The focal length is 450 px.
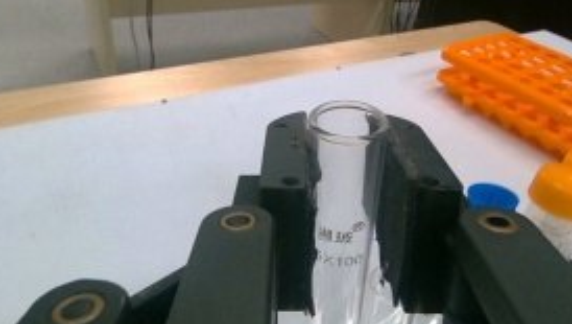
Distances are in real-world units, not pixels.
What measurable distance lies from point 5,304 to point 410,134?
238 millimetres

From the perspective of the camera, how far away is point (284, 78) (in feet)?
1.572

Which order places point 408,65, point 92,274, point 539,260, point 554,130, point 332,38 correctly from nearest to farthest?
point 539,260 < point 92,274 < point 554,130 < point 408,65 < point 332,38

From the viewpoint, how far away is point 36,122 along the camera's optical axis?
1.225ft

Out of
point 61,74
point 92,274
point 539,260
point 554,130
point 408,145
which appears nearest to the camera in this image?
point 539,260

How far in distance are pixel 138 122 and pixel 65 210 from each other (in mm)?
113

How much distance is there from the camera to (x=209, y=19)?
2409 mm

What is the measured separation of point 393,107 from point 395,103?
1.1 cm

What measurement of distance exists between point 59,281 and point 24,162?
0.397 feet

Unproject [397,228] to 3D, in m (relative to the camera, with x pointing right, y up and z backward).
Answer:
(0.021, -0.013, -0.087)

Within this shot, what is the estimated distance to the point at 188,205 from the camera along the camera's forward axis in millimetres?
312

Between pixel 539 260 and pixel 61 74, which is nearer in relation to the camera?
pixel 539 260

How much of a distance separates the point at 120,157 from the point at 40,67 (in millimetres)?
1827

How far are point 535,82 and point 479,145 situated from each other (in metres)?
0.080

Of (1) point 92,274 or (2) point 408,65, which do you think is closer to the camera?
(1) point 92,274

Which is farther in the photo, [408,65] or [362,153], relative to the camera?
[408,65]

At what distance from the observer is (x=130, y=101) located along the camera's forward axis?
0.451 metres

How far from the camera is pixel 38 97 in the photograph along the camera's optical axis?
446mm

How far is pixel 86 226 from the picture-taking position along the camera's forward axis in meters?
0.288

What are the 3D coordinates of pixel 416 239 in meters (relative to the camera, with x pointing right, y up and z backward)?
(0.024, -0.014, -0.082)

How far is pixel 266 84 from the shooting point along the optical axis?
46.4cm

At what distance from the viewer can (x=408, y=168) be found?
0.282ft

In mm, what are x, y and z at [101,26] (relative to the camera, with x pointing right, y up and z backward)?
(-625, 461, -1527)
